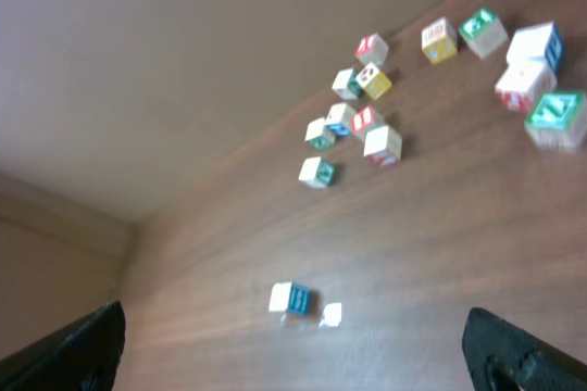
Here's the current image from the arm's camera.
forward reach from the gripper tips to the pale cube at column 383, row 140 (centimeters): 30.8
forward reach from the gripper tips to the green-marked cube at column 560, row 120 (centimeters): 18.8
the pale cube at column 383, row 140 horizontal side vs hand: right
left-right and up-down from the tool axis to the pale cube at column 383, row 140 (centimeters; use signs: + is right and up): (9.6, -3.7)
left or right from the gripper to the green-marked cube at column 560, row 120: right
